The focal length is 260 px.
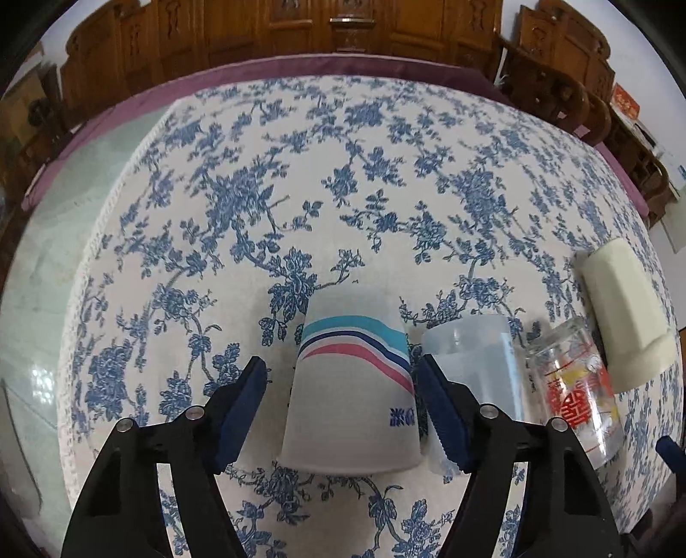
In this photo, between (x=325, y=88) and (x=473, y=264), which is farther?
(x=325, y=88)

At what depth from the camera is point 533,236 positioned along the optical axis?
8.32 inches

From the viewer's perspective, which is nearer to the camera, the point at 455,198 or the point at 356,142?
the point at 455,198

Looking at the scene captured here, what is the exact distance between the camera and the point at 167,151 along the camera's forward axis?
0.245 meters

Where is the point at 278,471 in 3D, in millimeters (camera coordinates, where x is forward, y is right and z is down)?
(132, -40, 111)

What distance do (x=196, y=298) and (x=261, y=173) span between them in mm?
131

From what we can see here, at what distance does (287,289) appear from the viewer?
180 mm

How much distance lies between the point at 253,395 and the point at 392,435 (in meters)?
0.058

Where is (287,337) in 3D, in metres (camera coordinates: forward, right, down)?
(0.167, -0.036, 0.030)

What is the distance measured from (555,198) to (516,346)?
0.225 metres

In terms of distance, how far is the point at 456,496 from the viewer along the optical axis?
12.5cm

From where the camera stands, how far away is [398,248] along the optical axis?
7.70 inches

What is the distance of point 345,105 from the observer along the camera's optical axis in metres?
0.283

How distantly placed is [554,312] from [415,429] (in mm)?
181

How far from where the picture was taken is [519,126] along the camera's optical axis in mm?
313

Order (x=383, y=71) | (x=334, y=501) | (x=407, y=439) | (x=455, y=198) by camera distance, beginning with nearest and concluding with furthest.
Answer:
(x=407, y=439) → (x=334, y=501) → (x=455, y=198) → (x=383, y=71)

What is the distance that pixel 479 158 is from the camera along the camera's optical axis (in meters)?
0.254

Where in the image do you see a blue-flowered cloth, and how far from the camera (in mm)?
(343, 180), 222 mm
